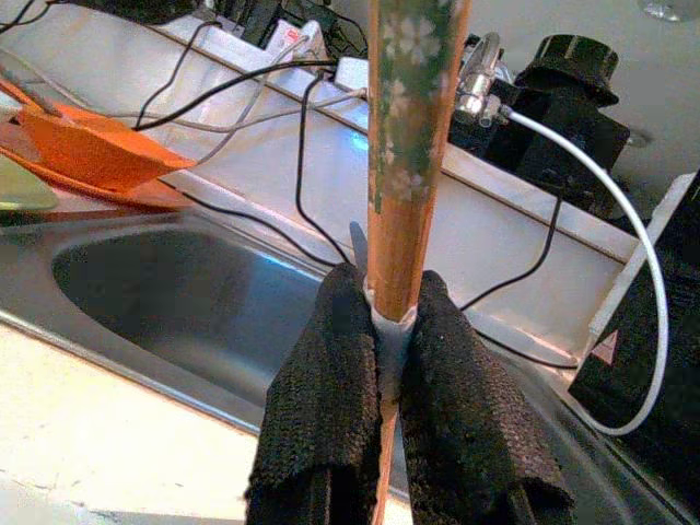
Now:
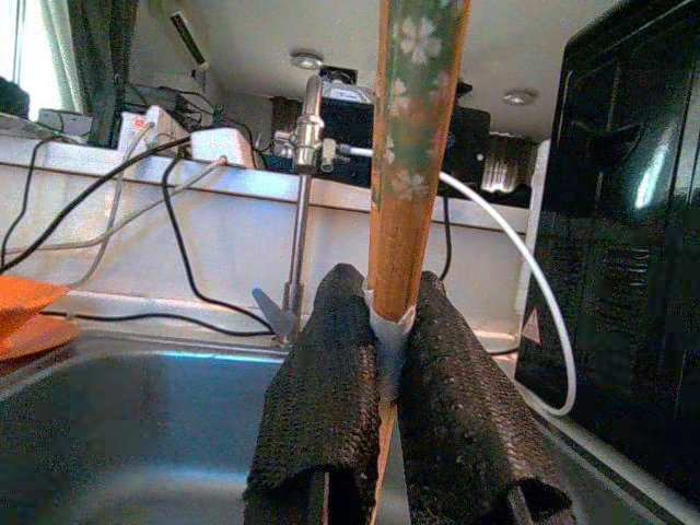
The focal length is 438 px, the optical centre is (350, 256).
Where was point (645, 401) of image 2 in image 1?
out of view
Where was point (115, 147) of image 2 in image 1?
[264, 49]
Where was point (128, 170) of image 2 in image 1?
[272, 74]
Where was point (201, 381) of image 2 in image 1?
[278, 288]
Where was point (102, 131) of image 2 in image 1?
[255, 31]
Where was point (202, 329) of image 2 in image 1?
[288, 245]
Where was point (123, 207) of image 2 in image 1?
[255, 107]
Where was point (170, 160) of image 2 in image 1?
[312, 77]
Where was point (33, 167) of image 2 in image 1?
[190, 46]
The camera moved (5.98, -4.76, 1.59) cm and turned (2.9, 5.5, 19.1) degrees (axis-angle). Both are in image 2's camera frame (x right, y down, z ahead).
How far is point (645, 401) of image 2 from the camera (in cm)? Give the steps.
Match in image 1: out of view, so can't triangulate
Depth ≈ 35.3 cm
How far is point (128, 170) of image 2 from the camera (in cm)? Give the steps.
Match in image 1: (272, 74)
Lens distortion: small
Without the rotation = (272, 74) rotated by (-2.9, -5.5, -19.1) degrees = (178, 137)
Parallax in x = 178 - 128 = 50 px
Pixels from centre = 178 - 350 = -172 px
Depth = (focal length × move right - pixels from centre × move ahead) / parallax = (438 × 5.98 - (-172) × 1.59) / 50 = (2619.24 - (-273.48)) / 50 = 2892.72 / 50 = 57.9 cm
